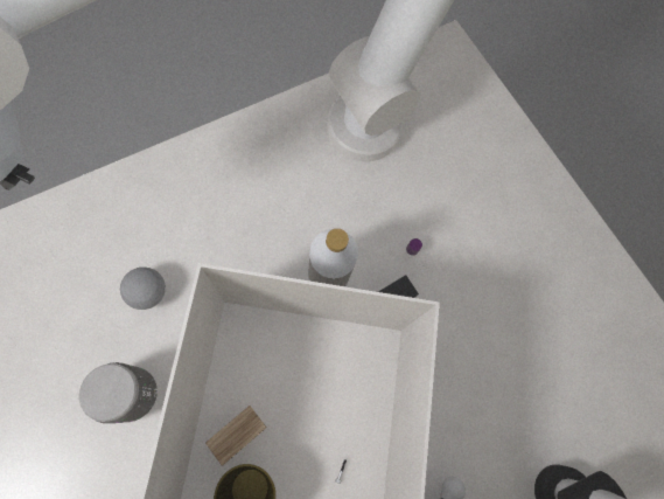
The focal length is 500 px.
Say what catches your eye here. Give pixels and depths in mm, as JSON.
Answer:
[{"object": "ball", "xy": [142, 288], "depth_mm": 754}, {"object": "cup", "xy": [245, 493], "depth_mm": 734}, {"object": "jar", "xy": [117, 393], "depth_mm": 672}, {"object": "block", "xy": [236, 435], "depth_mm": 735}]

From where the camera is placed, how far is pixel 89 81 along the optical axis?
1.790 m

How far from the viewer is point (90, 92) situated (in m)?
1.776

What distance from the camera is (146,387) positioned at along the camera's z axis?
714 millimetres

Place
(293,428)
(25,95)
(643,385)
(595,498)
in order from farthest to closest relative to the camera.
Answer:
(25,95), (643,385), (293,428), (595,498)

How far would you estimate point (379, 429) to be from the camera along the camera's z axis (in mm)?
776

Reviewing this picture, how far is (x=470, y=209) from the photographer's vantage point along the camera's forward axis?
90.1cm

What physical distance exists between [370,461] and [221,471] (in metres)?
0.222

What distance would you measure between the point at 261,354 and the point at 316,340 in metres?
0.090

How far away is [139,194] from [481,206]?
0.606m

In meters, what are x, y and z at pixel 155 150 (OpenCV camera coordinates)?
(-0.315, -0.178, 0.894)

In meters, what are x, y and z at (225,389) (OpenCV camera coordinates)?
(-0.164, 0.216, 0.778)

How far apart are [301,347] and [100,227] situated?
0.394m

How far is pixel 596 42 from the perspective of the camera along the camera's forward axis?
6.570 feet

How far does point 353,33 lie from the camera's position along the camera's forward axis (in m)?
1.933

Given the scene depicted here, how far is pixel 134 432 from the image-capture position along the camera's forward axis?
0.754 m

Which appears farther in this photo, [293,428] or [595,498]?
[293,428]
